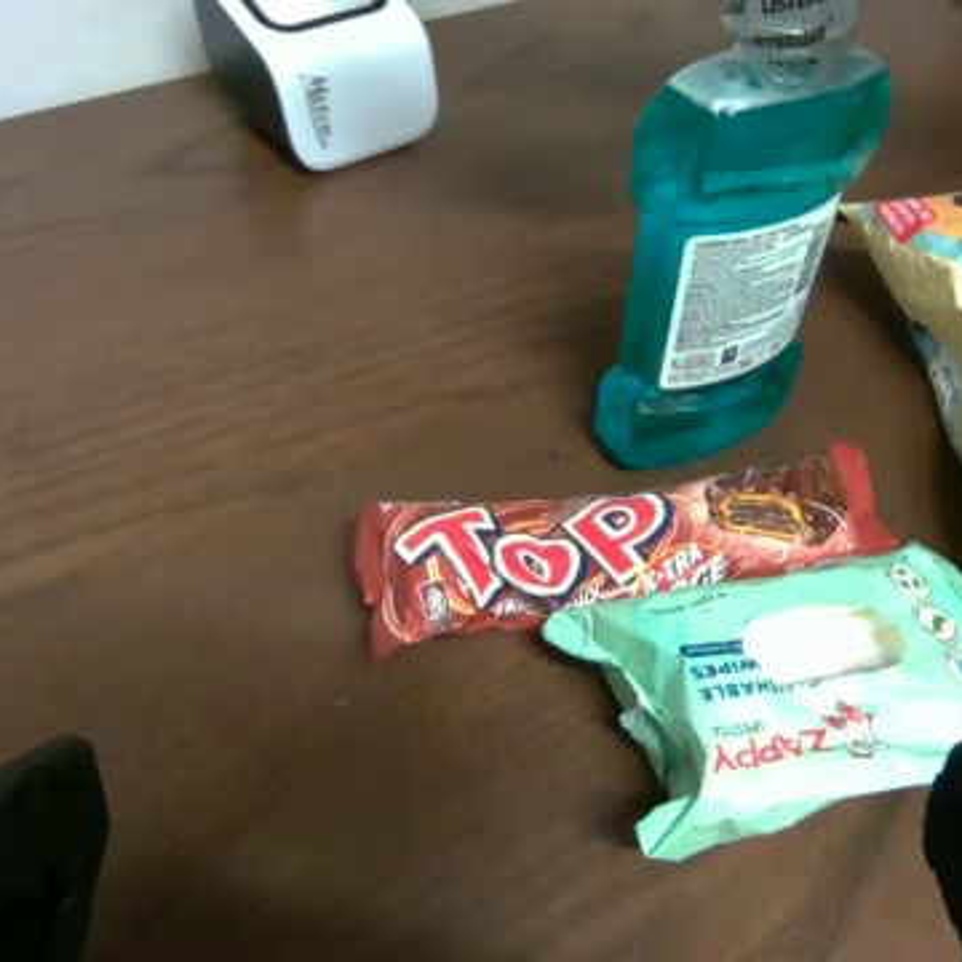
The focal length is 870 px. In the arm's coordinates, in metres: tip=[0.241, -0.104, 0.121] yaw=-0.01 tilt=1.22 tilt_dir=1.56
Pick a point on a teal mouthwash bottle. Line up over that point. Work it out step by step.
Teal mouthwash bottle: pixel (762, 121)
Going straight down, the gripper lands: below the image
Offset right in the image ≈ 0.068 m
Offset up in the image ≈ 0.192 m
Image right, in the arm's axes = (cos(yaw), sin(yaw)) = (cos(-0.01), sin(-0.01)) = (1.000, -0.010)
Image up, in the arm's axes = (-sin(yaw), cos(yaw)) = (0.010, 1.000)
Move = offset right × image right + offset up × image up = 0.068 × (1.000, -0.010) + 0.192 × (0.010, 1.000) = (0.070, 0.191) m
Target = tip + move = (0.241, -0.104) + (0.070, 0.191) = (0.311, 0.087) m
Distance to move = √(0.070² + 0.191²) = 0.203 m
Lined up before the move (within 0.02 m)? 0.203 ≥ 0.02, so no
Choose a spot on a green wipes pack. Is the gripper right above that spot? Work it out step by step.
Green wipes pack: pixel (805, 682)
Going straight down, the gripper lands: below the image
Offset right in the image ≈ 0.076 m
Offset up in the image ≈ 0.073 m
Image right, in the arm's axes = (cos(yaw), sin(yaw)) = (cos(-0.01), sin(-0.01)) = (1.000, -0.010)
Image up, in the arm's axes = (-sin(yaw), cos(yaw)) = (0.010, 1.000)
Move = offset right × image right + offset up × image up = 0.076 × (1.000, -0.010) + 0.073 × (0.010, 1.000) = (0.077, 0.072) m
Target = tip + move = (0.241, -0.104) + (0.077, 0.072) = (0.318, -0.032) m
Distance to move = √(0.077² + 0.072²) = 0.105 m
Lined up (within 0.02 m)? 0.105 ≥ 0.02, so no
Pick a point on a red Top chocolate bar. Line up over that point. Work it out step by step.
Red Top chocolate bar: pixel (466, 565)
Going straight down, the gripper lands: below the image
Offset right in the image ≈ -0.011 m
Offset up in the image ≈ 0.118 m
Image right, in the arm's axes = (cos(yaw), sin(yaw)) = (cos(-0.01), sin(-0.01)) = (1.000, -0.010)
Image up, in the arm's axes = (-sin(yaw), cos(yaw)) = (0.010, 1.000)
Move = offset right × image right + offset up × image up = -0.011 × (1.000, -0.010) + 0.118 × (0.010, 1.000) = (-0.010, 0.118) m
Target = tip + move = (0.241, -0.104) + (-0.010, 0.118) = (0.231, 0.014) m
Distance to move = √((-0.010)² + 0.118²) = 0.118 m
Lined up before the move (within 0.02 m)? 0.118 ≥ 0.02, so no
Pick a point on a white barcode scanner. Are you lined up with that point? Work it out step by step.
White barcode scanner: pixel (324, 62)
Going straight down, the gripper lands: below the image
Offset right in the image ≈ -0.089 m
Offset up in the image ≈ 0.388 m
Image right, in the arm's axes = (cos(yaw), sin(yaw)) = (cos(-0.01), sin(-0.01)) = (1.000, -0.010)
Image up, in the arm's axes = (-sin(yaw), cos(yaw)) = (0.010, 1.000)
Move = offset right × image right + offset up × image up = -0.089 × (1.000, -0.010) + 0.388 × (0.010, 1.000) = (-0.085, 0.389) m
Target = tip + move = (0.241, -0.104) + (-0.085, 0.389) = (0.156, 0.285) m
Distance to move = √((-0.085)² + 0.389²) = 0.398 m
Lined up (within 0.02 m)? 0.398 ≥ 0.02, so no
